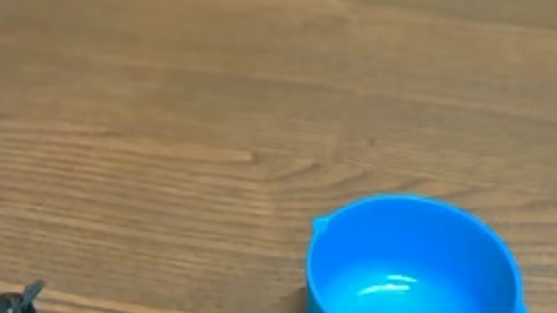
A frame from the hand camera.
Q: What's the spatial distance between the surface at column 198, row 131 and the surface at column 278, row 106?
(A) 262 millimeters (B) 58 millimeters (C) 123 millimeters (D) 27 millimeters
A: (B) 58 millimeters
Q: Based on this photo, what's the distance between the surface at column 532, row 64 and the surface at column 112, row 297?
(A) 85 millimeters (B) 362 millimeters (C) 138 millimeters (D) 224 millimeters
A: (B) 362 millimeters
Q: The surface at column 440, row 129 is how far from the camera?
(A) 209 millimeters (B) 302 millimeters (C) 437 millimeters (D) 632 millimeters
A: (C) 437 millimeters
Q: From this vantage point, how far off is the surface at column 417, row 87?
(A) 2370 millimeters (B) 1390 millimeters (C) 478 millimeters (D) 815 millimeters
A: (C) 478 millimeters
Q: How far from the camera would you say the surface at column 246, row 135 is?
(A) 424 millimeters (B) 222 millimeters (C) 810 millimeters
A: (A) 424 millimeters
